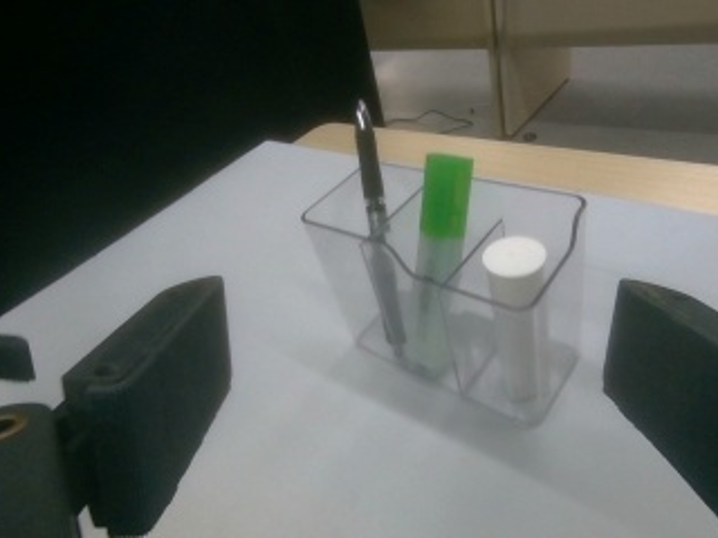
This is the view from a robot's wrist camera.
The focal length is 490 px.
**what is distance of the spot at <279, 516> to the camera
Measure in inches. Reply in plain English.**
The spot at <279, 516> appears at a camera distance of 9.6 in.

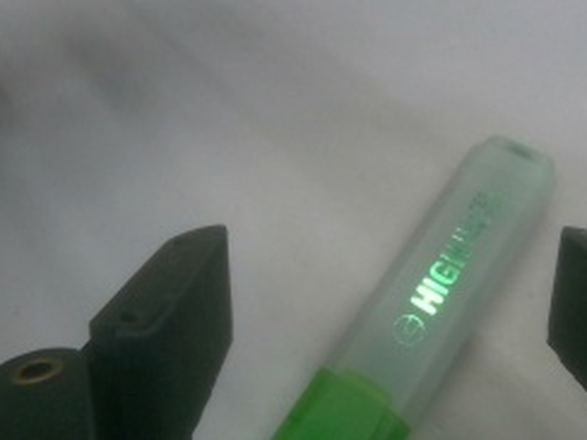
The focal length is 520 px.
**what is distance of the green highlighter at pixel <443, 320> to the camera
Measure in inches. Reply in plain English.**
The green highlighter at pixel <443, 320> appears at a camera distance of 4.5 in.

